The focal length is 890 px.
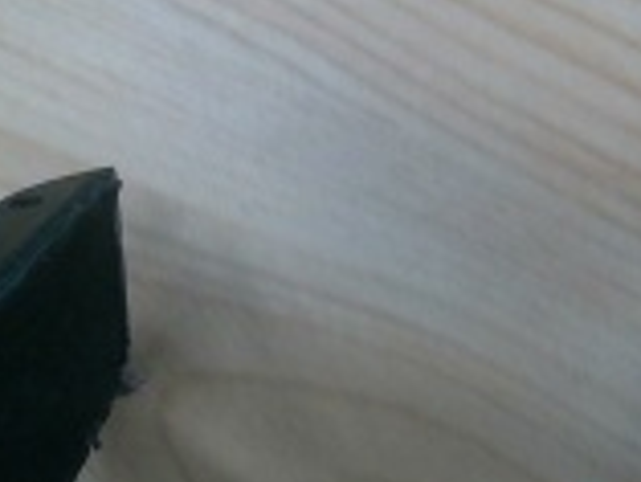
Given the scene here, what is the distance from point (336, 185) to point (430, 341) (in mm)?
24

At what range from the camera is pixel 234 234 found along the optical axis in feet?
0.373

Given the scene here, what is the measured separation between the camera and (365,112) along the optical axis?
12.0 cm

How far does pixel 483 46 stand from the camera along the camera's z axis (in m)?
0.123

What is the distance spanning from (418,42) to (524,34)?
1.5 centimetres

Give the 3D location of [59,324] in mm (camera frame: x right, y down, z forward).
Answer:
(-23, 7, 80)

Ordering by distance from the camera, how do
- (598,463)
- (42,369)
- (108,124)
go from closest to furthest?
(42,369)
(598,463)
(108,124)

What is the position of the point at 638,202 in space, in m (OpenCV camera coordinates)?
(0.041, -0.005, 0.112)

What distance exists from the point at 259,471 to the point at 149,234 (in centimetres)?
3.3

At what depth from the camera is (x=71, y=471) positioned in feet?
0.274

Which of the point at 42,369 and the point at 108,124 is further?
the point at 108,124

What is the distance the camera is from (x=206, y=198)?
0.381 ft

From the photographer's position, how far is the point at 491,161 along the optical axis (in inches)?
4.55

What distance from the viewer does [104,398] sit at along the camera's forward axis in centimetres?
10.0

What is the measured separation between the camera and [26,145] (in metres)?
0.120

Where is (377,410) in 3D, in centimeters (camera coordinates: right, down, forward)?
(0.7, 2.0, 10.4)

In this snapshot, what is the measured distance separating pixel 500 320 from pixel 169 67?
0.057 metres

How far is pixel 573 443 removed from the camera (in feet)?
0.333

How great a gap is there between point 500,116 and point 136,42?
52 millimetres

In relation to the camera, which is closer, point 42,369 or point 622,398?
point 42,369

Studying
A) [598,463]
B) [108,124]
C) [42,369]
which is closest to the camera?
[42,369]

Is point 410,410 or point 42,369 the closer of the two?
point 42,369
